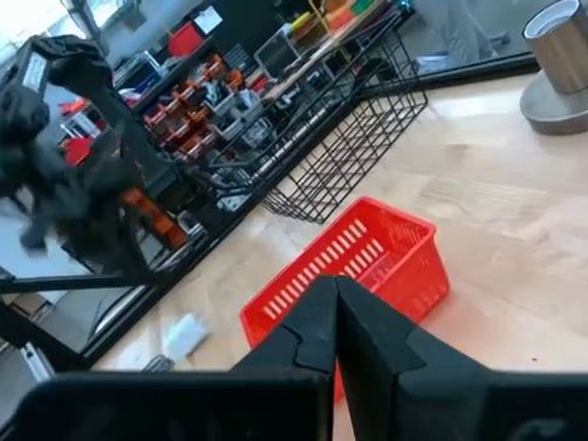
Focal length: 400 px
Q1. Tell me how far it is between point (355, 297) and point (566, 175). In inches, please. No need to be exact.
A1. ~11 in

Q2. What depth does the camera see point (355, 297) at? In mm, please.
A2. Point (355, 297) sits about 88 mm away.

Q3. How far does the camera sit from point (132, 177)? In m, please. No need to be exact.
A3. About 0.47 m.

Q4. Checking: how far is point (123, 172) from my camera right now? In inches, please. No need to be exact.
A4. Roughly 18 in.

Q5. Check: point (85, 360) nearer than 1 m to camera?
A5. Yes

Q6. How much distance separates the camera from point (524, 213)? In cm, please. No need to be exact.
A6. Close to 30 cm.

